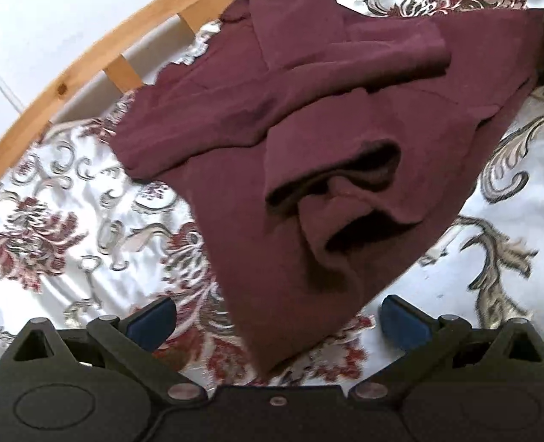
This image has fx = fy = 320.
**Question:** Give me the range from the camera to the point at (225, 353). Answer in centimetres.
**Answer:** 16.4 cm.

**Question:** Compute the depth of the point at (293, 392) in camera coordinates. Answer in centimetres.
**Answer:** 6.0 cm.

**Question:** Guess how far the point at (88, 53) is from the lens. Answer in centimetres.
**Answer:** 46.4 cm.

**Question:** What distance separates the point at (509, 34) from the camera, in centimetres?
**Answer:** 19.2 cm.

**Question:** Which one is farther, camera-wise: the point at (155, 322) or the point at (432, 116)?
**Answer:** The point at (432, 116).

